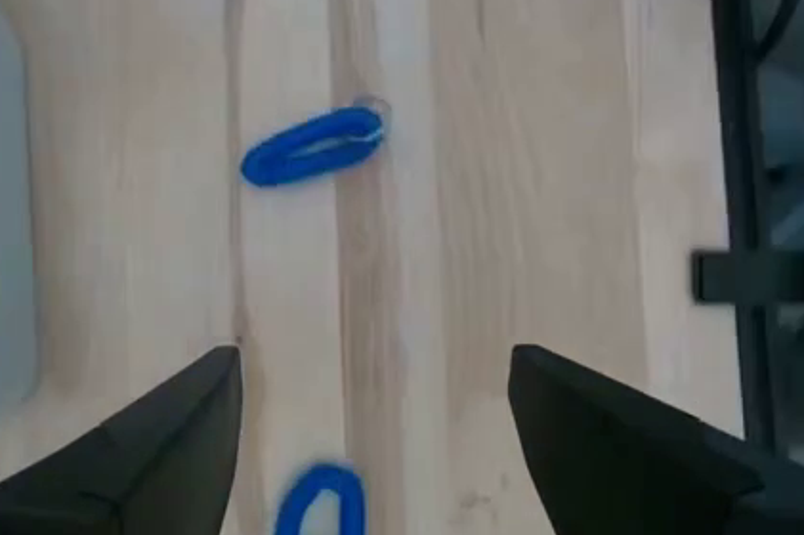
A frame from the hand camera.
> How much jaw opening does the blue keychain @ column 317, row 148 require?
Maybe 2.3 centimeters.
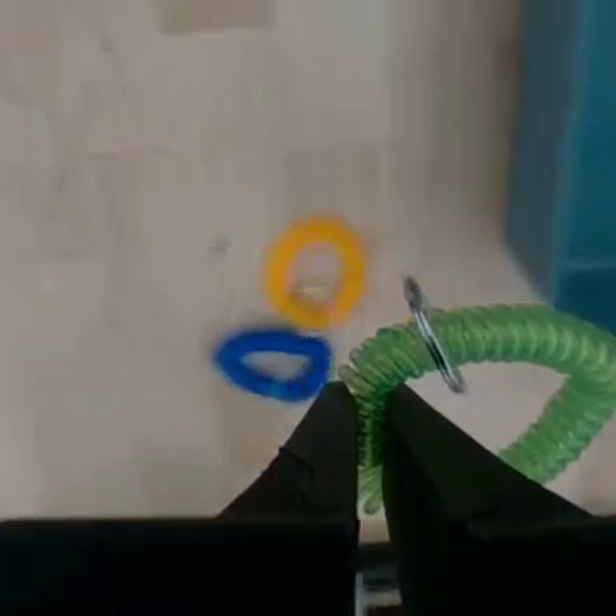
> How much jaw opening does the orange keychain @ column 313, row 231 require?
Maybe 5.1 centimeters.
